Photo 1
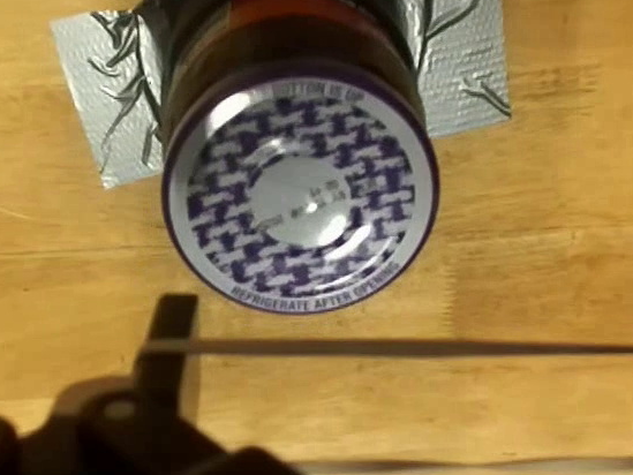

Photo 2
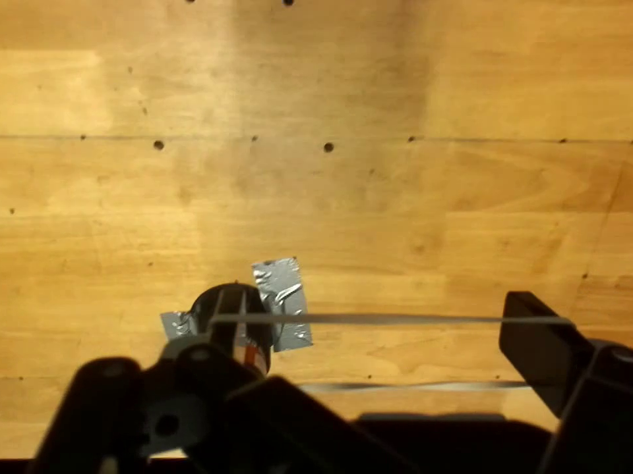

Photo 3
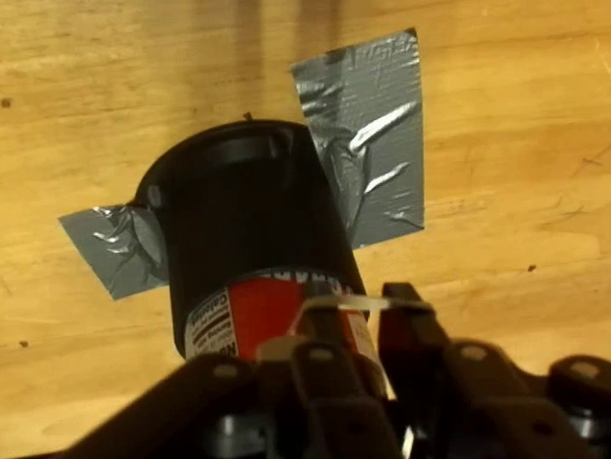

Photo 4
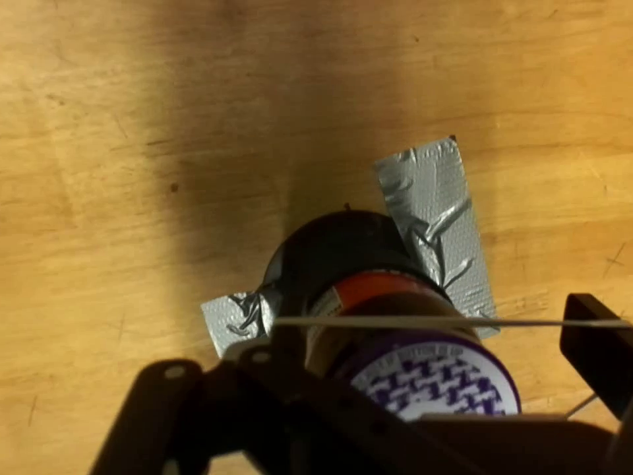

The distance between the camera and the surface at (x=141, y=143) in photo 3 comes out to twenty-six centimetres.
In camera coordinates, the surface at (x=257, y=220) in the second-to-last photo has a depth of twenty-five centimetres.
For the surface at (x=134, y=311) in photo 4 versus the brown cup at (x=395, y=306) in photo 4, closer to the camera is the brown cup at (x=395, y=306) in photo 4.
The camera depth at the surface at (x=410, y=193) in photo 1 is twenty centimetres.
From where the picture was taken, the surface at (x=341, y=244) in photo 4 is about twenty-four centimetres away.
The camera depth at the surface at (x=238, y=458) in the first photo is ten centimetres.
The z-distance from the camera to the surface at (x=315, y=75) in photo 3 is twenty-five centimetres.
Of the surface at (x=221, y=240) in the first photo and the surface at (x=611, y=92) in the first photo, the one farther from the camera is the surface at (x=611, y=92) in the first photo.
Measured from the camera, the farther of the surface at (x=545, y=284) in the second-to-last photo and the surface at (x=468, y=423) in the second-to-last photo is the surface at (x=545, y=284) in the second-to-last photo.
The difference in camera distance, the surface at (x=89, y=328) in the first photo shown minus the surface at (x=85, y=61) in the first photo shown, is six centimetres.
